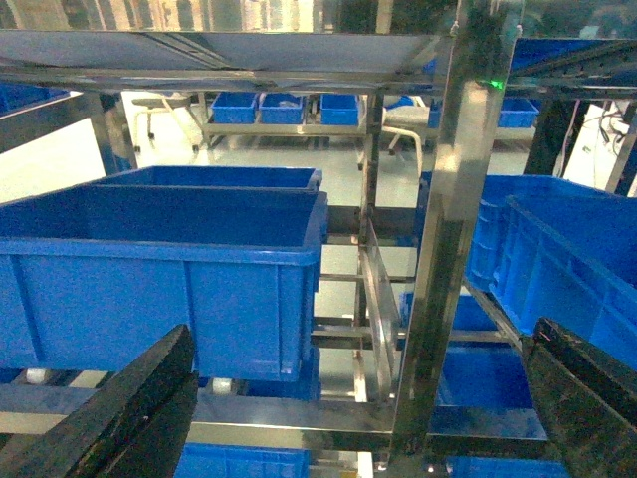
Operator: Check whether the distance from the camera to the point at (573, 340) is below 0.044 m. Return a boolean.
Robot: False
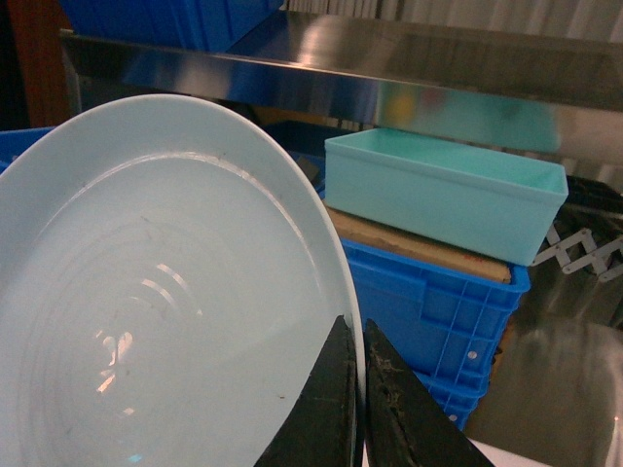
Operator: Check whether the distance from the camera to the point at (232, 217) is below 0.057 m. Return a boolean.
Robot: False
